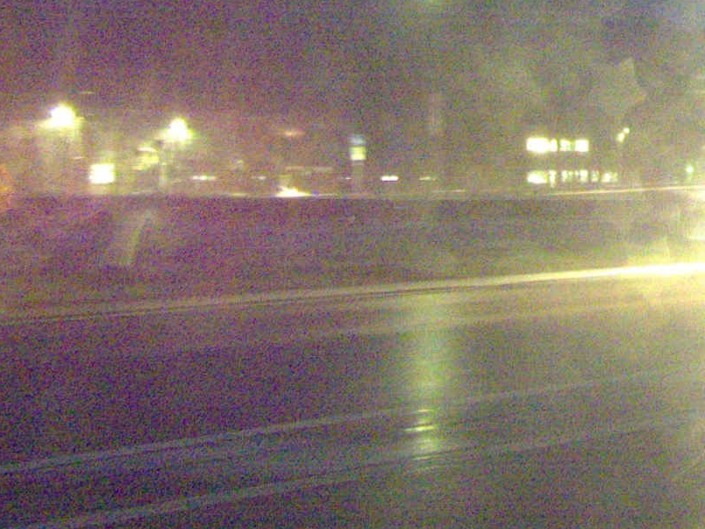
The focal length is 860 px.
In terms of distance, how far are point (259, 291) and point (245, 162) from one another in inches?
1375

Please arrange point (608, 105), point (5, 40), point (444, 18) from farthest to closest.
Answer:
1. point (608, 105)
2. point (444, 18)
3. point (5, 40)

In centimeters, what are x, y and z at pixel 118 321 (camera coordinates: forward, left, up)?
(973, 234, -54)

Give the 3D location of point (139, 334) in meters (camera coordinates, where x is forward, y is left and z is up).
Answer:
(11.01, 2.41, -0.76)

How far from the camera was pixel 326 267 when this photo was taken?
12.0 metres

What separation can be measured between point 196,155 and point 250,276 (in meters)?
33.2

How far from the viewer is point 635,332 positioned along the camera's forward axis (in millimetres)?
8037

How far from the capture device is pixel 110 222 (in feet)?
46.5

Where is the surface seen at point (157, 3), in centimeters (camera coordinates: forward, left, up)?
(4297, 910, 1200)

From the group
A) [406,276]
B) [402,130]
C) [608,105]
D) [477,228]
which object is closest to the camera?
[406,276]

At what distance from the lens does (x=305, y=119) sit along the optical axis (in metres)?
47.0

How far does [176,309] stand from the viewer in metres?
10.5

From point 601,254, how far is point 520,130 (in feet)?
134

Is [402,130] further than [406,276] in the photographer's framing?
Yes

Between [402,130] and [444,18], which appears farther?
[444,18]

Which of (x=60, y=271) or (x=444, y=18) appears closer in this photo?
(x=60, y=271)

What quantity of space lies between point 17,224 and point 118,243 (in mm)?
2535

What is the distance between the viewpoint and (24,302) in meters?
9.98

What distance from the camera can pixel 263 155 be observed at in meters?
46.2

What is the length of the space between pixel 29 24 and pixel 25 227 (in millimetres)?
32997

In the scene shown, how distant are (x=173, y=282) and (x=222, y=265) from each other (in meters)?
0.84

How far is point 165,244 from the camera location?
38.6ft

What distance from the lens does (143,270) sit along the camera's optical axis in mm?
11324
